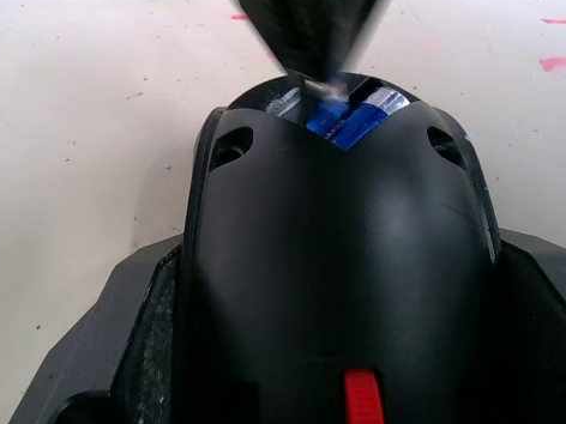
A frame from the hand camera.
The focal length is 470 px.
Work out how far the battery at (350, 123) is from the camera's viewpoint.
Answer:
9.3 centimetres
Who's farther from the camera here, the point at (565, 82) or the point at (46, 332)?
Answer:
The point at (565, 82)
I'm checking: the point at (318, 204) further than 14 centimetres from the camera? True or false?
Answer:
False
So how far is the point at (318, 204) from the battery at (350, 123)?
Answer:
2.1 centimetres
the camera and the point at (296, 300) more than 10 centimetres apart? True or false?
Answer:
False
